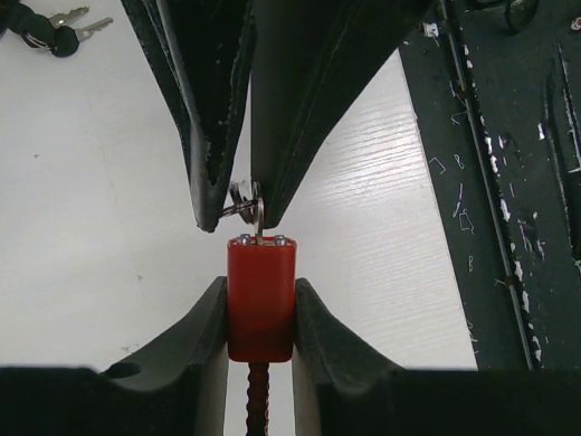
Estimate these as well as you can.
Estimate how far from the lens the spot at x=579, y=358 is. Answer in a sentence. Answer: Its depth is about 0.326 meters.
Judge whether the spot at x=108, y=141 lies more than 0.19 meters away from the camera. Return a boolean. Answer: True
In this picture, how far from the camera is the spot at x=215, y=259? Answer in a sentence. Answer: The depth is 0.338 meters.
